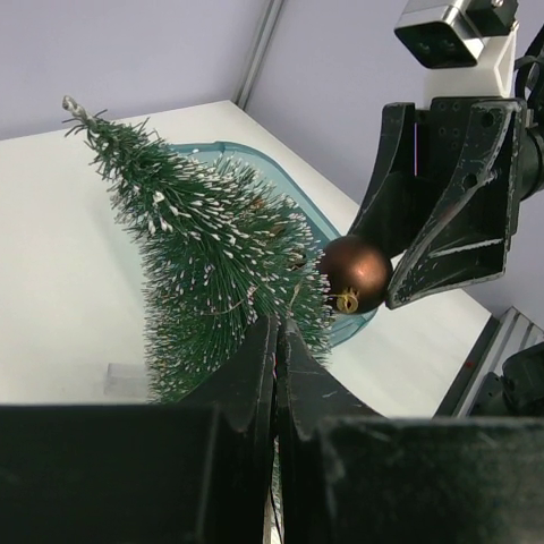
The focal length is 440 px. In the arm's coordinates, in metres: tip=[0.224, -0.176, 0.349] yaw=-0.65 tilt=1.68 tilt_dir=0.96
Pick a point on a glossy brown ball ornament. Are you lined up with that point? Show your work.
Glossy brown ball ornament: pixel (355, 266)
Where the gripper would land if lowered vertically: below the image
Gap right in the image ≈ 0.055 m
Gap up in the image ≈ 0.081 m
Image right, in the arm's axes = (cos(yaw), sin(yaw)) = (cos(-0.65), sin(-0.65)) = (0.796, -0.605)
Image up, in the arm's axes = (-sin(yaw), cos(yaw)) = (0.605, 0.796)
Move = gap right × image right + gap up × image up = 0.055 × (0.796, -0.605) + 0.081 × (0.605, 0.796) = (0.093, 0.031) m
Goal = tip + move = (0.224, -0.176) + (0.093, 0.031) = (0.317, -0.145) m
Length of the move = √(0.093² + 0.031²) = 0.098 m
Lined up (within 0.02 m)? 0.098 ≥ 0.02, so no
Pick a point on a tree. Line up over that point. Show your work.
Tree: pixel (229, 252)
Where the gripper would land if lowered vertically: below the image
Gap right in the image ≈ -0.021 m
Gap up in the image ≈ 0.015 m
Image right, in the arm's axes = (cos(yaw), sin(yaw)) = (cos(-0.65), sin(-0.65)) = (0.796, -0.605)
Image up, in the arm's axes = (-sin(yaw), cos(yaw)) = (0.605, 0.796)
Move = gap right × image right + gap up × image up = -0.021 × (0.796, -0.605) + 0.015 × (0.605, 0.796) = (-0.008, 0.025) m
Goal = tip + move = (0.224, -0.176) + (-0.008, 0.025) = (0.216, -0.151) m
Length of the move = √((-0.008)² + 0.025²) = 0.026 m
Lined up before the move (within 0.02 m)? 0.026 ≥ 0.02, so no
